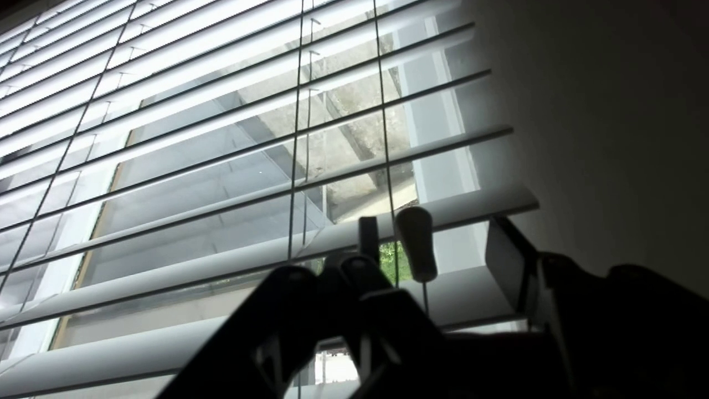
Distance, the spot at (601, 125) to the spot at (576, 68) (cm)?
4.5 centimeters
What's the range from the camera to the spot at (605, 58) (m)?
0.254 meters
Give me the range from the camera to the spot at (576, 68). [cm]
25.5 centimeters
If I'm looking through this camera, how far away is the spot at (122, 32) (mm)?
475 millimeters
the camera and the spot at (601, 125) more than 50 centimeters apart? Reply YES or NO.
NO
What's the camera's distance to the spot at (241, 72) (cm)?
33.7 centimeters
